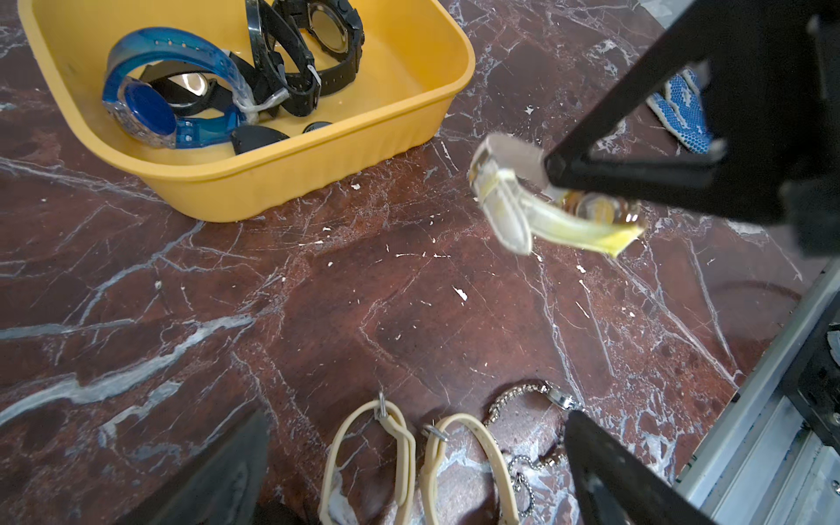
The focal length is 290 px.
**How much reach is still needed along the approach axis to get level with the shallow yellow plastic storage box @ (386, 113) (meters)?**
0.14

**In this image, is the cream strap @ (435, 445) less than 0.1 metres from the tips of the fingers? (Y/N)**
Y.

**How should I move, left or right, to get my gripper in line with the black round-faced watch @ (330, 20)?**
left

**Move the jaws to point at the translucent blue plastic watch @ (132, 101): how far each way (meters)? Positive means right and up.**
(-0.17, +0.09)

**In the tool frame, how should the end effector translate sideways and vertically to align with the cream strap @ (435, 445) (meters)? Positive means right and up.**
(+0.01, -0.07)

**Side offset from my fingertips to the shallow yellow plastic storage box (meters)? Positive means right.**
-0.02

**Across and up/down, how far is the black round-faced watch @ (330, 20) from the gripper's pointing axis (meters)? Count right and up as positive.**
(-0.07, +0.14)

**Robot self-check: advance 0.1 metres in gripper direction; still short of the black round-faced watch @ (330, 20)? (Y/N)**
Y.

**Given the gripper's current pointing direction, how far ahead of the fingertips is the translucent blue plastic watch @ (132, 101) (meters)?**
0.14

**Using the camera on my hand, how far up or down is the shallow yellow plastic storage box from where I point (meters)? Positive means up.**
+0.08

